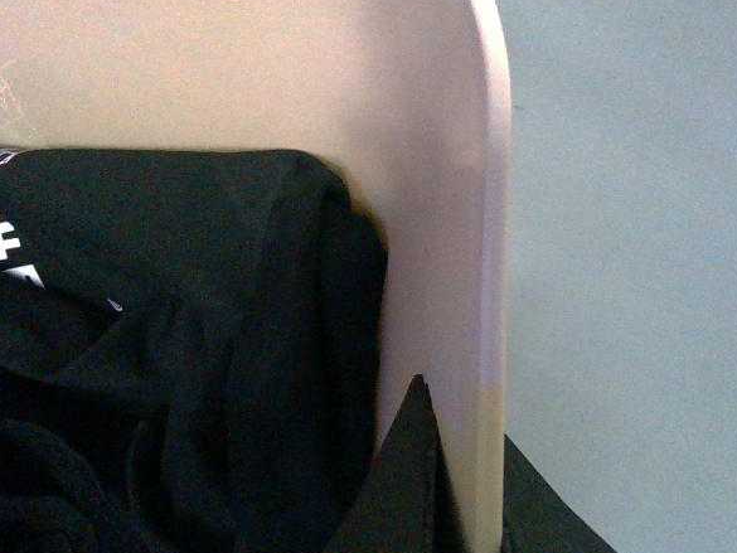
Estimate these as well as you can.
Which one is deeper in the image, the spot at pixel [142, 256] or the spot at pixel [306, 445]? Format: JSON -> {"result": "spot at pixel [142, 256]"}
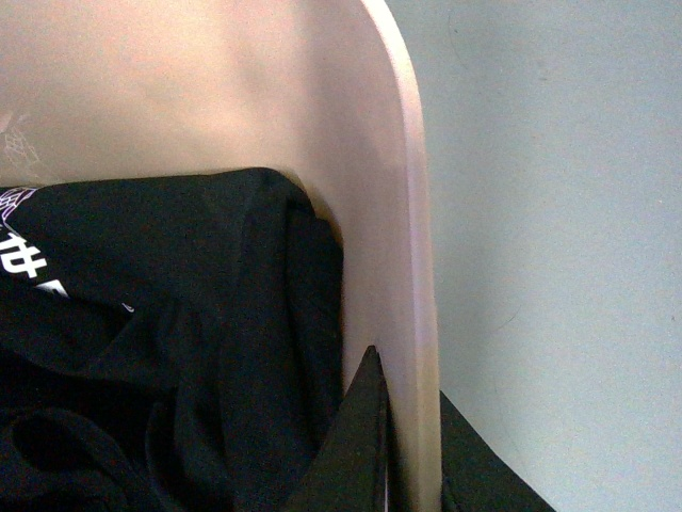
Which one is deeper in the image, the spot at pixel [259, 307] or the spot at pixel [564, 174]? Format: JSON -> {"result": "spot at pixel [564, 174]"}
